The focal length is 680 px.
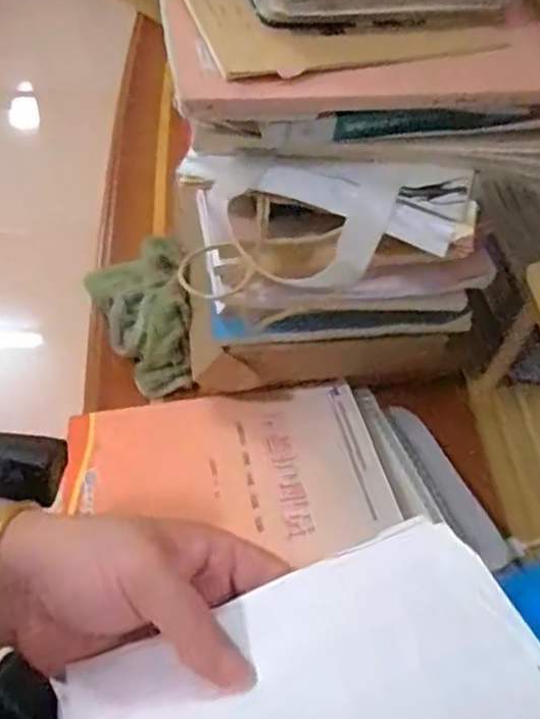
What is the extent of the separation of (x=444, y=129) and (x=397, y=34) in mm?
72

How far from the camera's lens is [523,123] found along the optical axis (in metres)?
0.449

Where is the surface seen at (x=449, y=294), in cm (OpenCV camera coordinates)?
(13.3, -5.2, 50.7)

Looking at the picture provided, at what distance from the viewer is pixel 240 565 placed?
35.2cm

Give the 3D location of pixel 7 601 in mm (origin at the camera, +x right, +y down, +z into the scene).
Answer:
(-122, 108, 333)

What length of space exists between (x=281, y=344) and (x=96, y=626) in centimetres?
27.4

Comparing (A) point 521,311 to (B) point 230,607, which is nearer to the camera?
(B) point 230,607

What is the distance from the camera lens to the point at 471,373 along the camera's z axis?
1.979 ft

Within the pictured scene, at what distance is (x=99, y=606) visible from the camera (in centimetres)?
31.9

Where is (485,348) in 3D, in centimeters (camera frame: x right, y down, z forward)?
(18.0, -1.4, 58.1)

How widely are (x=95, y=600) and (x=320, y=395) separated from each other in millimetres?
303

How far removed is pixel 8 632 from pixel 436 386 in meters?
0.403

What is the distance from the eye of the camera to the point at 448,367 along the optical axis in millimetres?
597

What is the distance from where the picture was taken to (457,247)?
1.394ft

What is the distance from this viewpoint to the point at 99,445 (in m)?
0.551

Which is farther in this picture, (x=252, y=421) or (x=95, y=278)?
(x=95, y=278)

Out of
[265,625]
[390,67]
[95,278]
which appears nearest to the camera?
[265,625]

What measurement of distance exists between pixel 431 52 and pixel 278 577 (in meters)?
0.338

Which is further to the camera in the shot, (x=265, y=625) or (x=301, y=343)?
(x=301, y=343)

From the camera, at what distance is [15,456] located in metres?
0.376

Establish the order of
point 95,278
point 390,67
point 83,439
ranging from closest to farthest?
1. point 390,67
2. point 83,439
3. point 95,278

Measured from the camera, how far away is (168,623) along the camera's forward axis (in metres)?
0.320

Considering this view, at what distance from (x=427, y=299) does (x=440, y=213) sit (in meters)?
0.088
